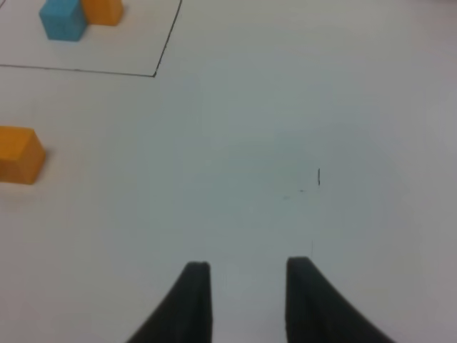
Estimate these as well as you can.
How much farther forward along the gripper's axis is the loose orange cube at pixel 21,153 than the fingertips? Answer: Only counting the approach direction, the loose orange cube at pixel 21,153 is forward of the fingertip plane by 0.293 m.
